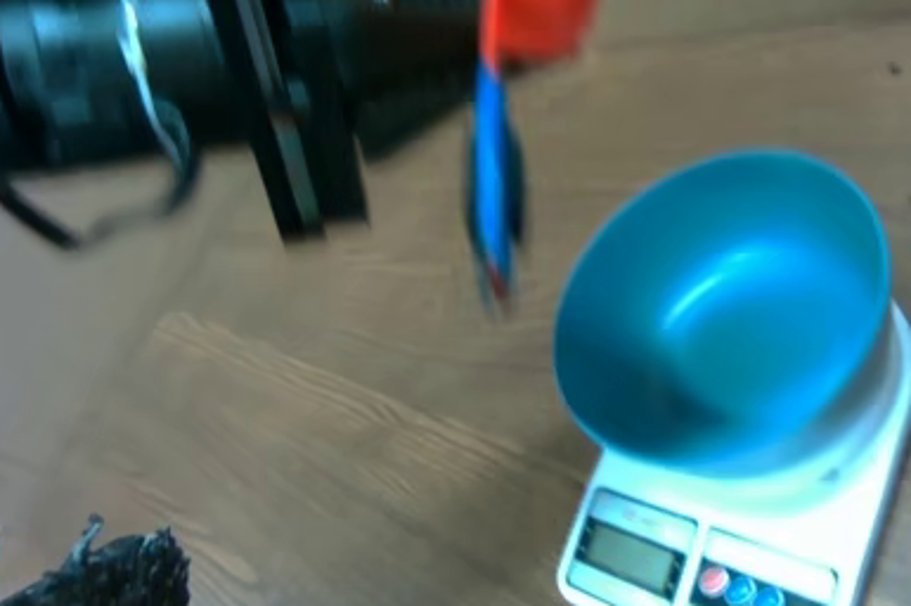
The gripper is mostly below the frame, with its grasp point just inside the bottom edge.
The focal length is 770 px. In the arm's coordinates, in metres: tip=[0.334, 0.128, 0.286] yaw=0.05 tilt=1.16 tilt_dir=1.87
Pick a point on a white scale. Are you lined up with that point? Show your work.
White scale: at (720, 564)
Going straight down, the gripper lands: below the image
Error right in the image ≈ -0.073 m
Error up in the image ≈ 0.096 m
Image right, in the arm's axes = (cos(yaw), sin(yaw)) = (cos(0.05), sin(0.05)) = (0.999, 0.050)
Image up, in the arm's axes = (-sin(yaw), cos(yaw)) = (-0.050, 0.999)
Move = error right × image right + error up × image up = -0.073 × (0.999, 0.050) + 0.096 × (-0.050, 0.999) = (-0.078, 0.092) m
New position = tip + move = (0.334, 0.128) + (-0.078, 0.092) = (0.256, 0.220) m
Length of the move = √((-0.078)² + 0.092²) = 0.121 m
Lined up (within 0.02 m)? 0.121 ≥ 0.02, so no
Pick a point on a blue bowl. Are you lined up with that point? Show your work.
Blue bowl: at (720, 323)
Going straight down, the gripper lands: below the image
Error right in the image ≈ -0.050 m
Error up in the image ≈ 0.219 m
Image right, in the arm's axes = (cos(yaw), sin(yaw)) = (cos(0.05), sin(0.05)) = (0.999, 0.050)
Image up, in the arm's axes = (-sin(yaw), cos(yaw)) = (-0.050, 0.999)
Move = error right × image right + error up × image up = -0.050 × (0.999, 0.050) + 0.219 × (-0.050, 0.999) = (-0.061, 0.216) m
New position = tip + move = (0.334, 0.128) + (-0.061, 0.216) = (0.273, 0.344) m
Length of the move = √((-0.061)² + 0.216²) = 0.224 m
Lined up (within 0.02 m)? 0.224 ≥ 0.02, so no
